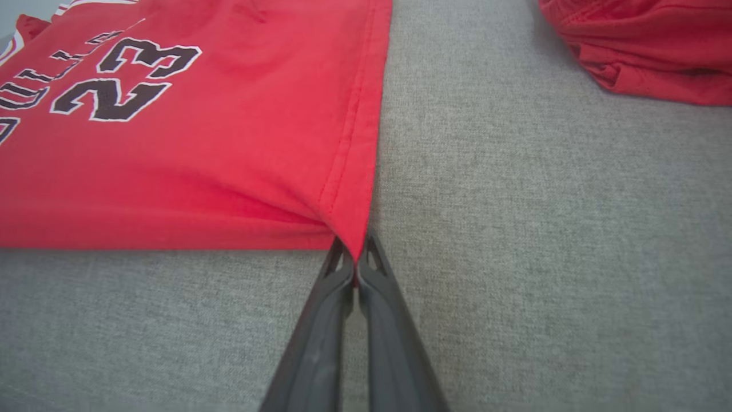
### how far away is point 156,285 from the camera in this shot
124 mm

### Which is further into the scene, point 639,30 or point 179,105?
Point 179,105

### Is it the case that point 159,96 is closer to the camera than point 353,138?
Nope

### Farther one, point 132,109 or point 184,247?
Point 132,109

